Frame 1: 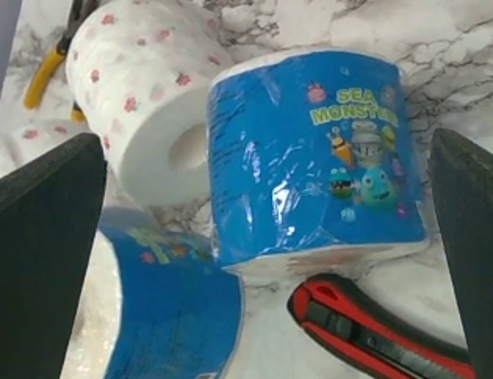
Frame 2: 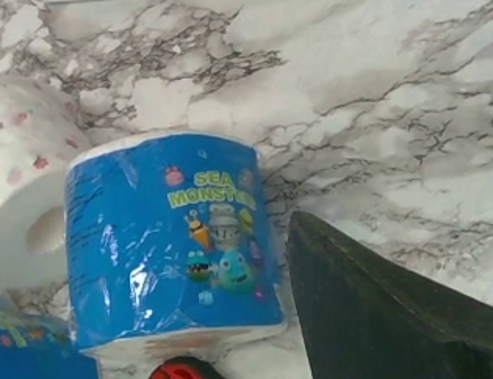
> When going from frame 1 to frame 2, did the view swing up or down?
up
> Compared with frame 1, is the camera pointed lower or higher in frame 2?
higher
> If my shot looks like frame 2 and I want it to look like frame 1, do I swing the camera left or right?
left
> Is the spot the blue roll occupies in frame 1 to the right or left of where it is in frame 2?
right
